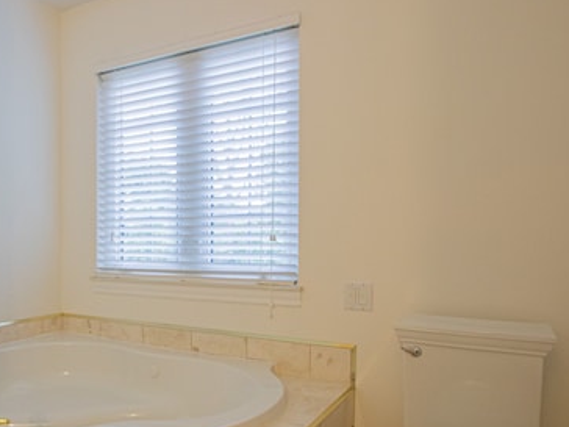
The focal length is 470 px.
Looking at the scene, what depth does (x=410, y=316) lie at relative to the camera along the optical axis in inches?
73.7

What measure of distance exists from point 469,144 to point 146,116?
61.5 inches

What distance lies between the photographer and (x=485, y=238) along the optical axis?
6.14 ft

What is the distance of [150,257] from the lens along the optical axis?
244cm

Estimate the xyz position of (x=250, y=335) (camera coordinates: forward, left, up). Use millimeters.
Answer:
(2165, 164, -577)

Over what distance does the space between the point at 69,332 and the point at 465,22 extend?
2.45m

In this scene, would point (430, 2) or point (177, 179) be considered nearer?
point (430, 2)

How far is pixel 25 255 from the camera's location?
93.9 inches

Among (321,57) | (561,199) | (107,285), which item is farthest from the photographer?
(107,285)

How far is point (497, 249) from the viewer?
1.86m

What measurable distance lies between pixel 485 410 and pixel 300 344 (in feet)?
2.40

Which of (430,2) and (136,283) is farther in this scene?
(136,283)

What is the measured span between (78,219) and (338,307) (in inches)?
62.7

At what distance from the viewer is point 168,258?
240 centimetres

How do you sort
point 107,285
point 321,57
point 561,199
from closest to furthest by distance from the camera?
point 561,199, point 321,57, point 107,285

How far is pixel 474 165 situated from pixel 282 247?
32.5 inches

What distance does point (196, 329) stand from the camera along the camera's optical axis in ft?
7.43

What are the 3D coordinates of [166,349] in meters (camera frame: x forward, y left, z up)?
(2.28, 0.61, -0.70)

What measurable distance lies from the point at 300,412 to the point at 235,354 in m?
0.61

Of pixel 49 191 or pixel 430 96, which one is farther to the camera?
pixel 49 191

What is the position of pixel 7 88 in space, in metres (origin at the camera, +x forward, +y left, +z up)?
(2.32, 1.48, 0.67)

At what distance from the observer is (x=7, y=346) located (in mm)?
2138

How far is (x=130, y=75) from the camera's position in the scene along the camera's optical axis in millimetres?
2534
